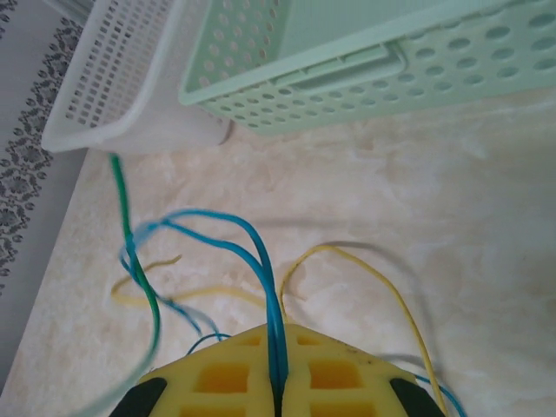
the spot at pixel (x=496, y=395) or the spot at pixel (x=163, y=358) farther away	spot at pixel (x=163, y=358)
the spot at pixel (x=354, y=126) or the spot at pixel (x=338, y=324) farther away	spot at pixel (x=354, y=126)
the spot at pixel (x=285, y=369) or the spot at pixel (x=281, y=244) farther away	spot at pixel (x=281, y=244)
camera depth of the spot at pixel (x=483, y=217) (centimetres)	17.4
